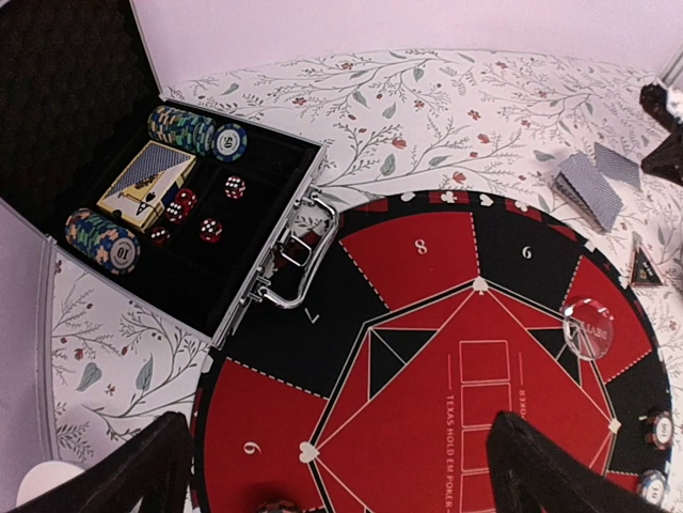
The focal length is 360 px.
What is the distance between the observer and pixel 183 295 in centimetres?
28.0

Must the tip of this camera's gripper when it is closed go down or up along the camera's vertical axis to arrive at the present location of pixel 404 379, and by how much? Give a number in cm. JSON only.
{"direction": "down", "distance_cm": 4.9}

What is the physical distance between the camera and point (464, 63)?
451 millimetres

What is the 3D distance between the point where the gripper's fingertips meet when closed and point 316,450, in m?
0.183

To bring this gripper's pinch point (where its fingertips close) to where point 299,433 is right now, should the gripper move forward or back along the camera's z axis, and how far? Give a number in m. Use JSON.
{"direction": "forward", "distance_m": 0.159}

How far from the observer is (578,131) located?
0.411m

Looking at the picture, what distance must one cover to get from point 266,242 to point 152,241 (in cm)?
11.0

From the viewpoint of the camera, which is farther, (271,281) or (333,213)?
(333,213)

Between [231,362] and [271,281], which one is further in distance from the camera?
[271,281]

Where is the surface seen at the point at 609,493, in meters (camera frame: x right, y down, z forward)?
(0.053, 0.047, 0.047)

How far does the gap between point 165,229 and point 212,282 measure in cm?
7.1

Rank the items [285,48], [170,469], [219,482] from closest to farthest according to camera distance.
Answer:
1. [170,469]
2. [219,482]
3. [285,48]

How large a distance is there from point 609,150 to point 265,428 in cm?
54.0

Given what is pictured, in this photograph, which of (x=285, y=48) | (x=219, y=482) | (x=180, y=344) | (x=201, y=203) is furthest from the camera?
(x=285, y=48)

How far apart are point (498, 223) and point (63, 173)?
0.431 m

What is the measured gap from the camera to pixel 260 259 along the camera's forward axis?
0.913 ft

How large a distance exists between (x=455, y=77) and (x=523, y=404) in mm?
401

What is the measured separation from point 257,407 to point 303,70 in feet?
1.279

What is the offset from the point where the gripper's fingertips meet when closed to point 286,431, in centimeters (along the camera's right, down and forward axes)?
(-4.0, 8.5, 15.9)

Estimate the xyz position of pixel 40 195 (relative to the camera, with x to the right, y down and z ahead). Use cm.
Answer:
(-27.6, -5.3, 25.6)

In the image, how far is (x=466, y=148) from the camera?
1.245 ft

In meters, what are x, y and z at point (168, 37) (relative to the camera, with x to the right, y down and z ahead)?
(-0.202, -0.254, 0.349)

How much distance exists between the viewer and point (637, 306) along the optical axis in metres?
0.304

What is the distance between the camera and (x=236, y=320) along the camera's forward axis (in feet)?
0.895

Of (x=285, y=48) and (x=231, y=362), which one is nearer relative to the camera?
(x=231, y=362)

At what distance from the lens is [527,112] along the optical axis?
16.36 inches

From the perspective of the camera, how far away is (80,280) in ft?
0.969
